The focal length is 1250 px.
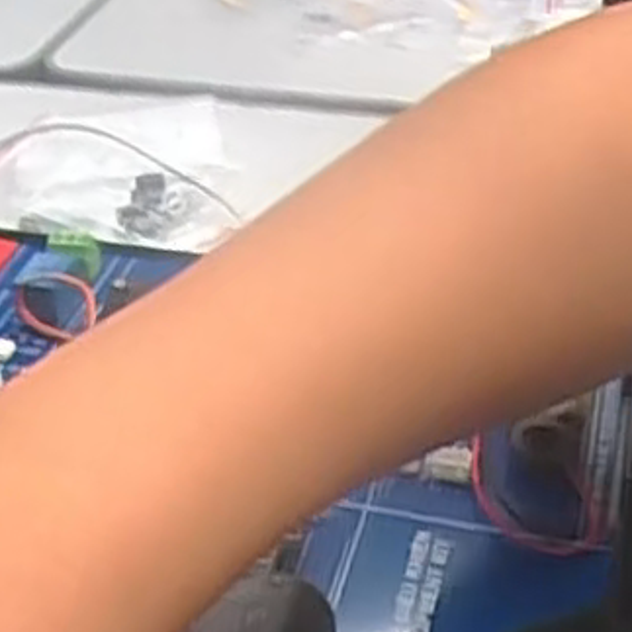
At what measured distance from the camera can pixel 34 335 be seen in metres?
0.417

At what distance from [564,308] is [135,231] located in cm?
30.6

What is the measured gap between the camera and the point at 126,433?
0.184m

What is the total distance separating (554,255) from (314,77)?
0.411 metres

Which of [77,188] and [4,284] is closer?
[4,284]

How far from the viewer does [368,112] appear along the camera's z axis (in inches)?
23.76

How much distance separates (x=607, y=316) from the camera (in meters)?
0.257

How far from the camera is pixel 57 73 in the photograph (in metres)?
0.641

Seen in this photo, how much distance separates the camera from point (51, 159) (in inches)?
21.79

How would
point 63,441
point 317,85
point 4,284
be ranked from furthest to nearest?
point 317,85 → point 4,284 → point 63,441

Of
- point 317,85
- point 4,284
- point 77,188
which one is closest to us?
point 4,284

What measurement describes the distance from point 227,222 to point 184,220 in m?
0.019

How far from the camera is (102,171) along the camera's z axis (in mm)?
548

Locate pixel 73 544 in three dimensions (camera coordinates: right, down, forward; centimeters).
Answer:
(-3.3, 3.1, 17.6)

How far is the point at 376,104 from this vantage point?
1.980ft

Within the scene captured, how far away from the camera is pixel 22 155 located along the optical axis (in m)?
0.560

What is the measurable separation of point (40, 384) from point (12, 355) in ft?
0.703

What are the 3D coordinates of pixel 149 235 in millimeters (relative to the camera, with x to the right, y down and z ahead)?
(-69, -34, 523)

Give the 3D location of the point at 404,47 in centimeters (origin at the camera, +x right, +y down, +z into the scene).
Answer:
(4.6, -13.9, 63.9)

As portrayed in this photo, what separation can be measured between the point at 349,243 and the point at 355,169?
0.022 meters

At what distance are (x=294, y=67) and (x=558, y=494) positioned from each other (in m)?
0.344

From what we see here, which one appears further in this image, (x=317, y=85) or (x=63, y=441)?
(x=317, y=85)
